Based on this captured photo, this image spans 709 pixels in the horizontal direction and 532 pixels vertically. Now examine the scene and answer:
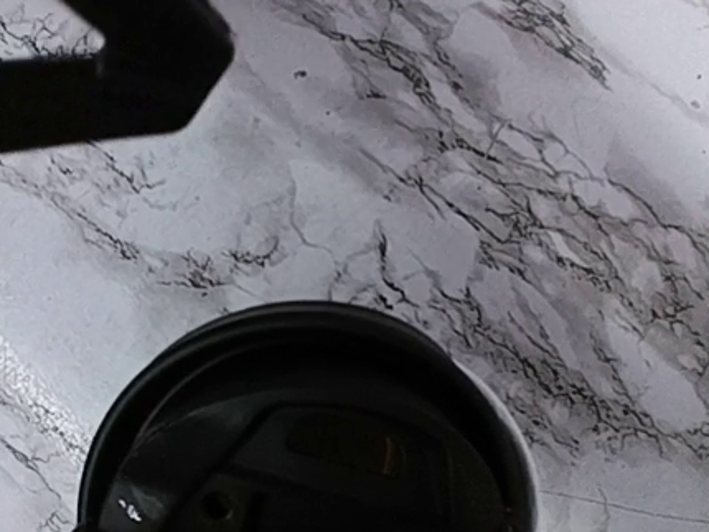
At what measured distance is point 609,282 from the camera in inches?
9.11

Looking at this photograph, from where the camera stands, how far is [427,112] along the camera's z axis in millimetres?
231

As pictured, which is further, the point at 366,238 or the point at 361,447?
the point at 366,238

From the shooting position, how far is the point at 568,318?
0.227 metres

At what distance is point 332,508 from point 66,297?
0.165 metres

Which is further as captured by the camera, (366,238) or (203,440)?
(366,238)

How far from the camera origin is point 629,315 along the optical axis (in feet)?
0.757

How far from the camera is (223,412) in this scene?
0.283 ft

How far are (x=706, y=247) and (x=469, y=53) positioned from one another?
0.479ft

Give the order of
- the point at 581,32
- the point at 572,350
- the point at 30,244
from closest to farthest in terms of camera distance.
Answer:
the point at 30,244, the point at 572,350, the point at 581,32

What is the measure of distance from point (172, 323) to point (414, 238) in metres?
0.099

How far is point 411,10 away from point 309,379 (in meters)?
0.198

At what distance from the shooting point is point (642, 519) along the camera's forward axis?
221 millimetres

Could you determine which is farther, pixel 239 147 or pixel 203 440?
pixel 239 147

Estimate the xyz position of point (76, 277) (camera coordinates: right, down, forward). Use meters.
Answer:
(-0.109, 0.005, 0.205)

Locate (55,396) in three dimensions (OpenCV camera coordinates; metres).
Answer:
(-0.116, 0.052, 0.198)

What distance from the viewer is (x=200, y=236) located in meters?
0.213

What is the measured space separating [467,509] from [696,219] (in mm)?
223

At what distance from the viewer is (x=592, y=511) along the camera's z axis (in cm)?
21.8

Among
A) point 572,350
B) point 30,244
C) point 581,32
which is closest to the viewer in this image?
point 30,244

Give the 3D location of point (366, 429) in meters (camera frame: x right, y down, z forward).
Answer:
(0.002, 0.026, 0.087)

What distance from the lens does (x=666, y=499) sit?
0.732ft

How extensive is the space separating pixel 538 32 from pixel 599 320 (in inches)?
5.24
